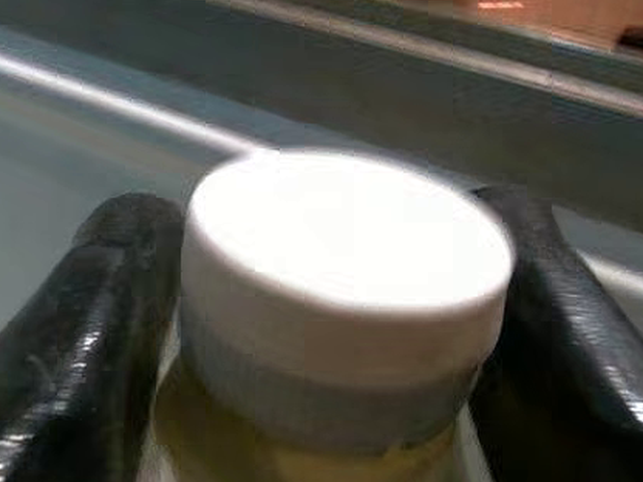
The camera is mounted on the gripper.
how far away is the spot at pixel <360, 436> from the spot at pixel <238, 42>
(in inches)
Straight line: 4.8 inches.
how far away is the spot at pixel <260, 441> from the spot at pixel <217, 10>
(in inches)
Straight line: 4.9 inches.
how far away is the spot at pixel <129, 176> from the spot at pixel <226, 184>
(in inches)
Straight line: 3.5 inches.
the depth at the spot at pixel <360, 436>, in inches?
Maybe 2.6 inches.
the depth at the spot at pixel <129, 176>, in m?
Maybe 0.159 meters.
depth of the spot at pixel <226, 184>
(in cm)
It's 7.9 centimeters away.
